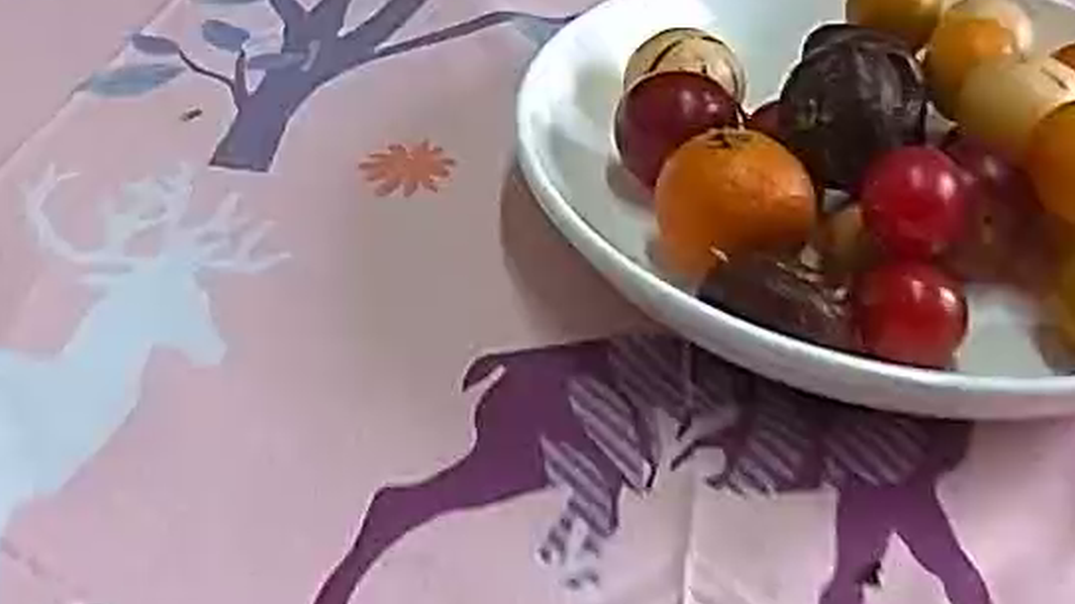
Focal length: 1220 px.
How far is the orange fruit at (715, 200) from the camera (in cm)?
34.4
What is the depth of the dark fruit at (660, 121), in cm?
38.6
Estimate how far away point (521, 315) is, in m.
0.353
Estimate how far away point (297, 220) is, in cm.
38.8
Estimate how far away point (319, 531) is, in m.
0.287
